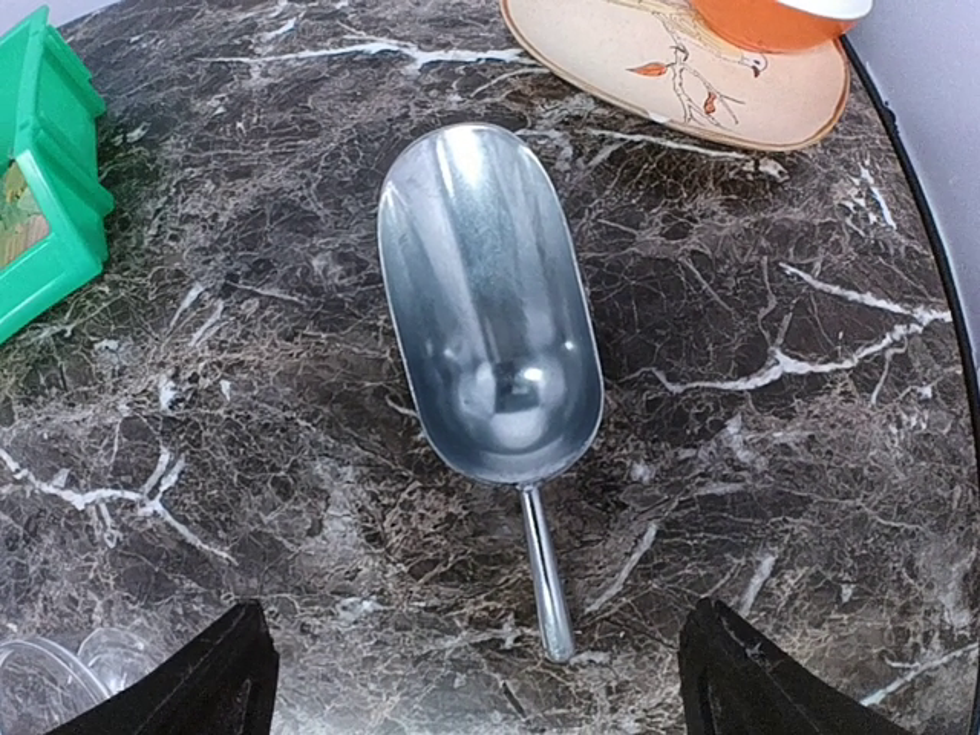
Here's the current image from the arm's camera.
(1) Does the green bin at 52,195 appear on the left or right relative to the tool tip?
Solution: left
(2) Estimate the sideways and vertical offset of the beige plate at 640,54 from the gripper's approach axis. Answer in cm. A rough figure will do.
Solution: 8 cm right / 14 cm up
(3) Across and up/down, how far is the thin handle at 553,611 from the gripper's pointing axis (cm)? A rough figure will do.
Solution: 3 cm right / 6 cm down
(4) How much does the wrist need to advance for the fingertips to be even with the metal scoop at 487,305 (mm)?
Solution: 94 mm
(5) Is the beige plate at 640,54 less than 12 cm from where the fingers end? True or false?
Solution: false
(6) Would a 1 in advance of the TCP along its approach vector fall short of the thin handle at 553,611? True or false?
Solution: true
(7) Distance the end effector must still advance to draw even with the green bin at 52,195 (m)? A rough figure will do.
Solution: 0.11 m
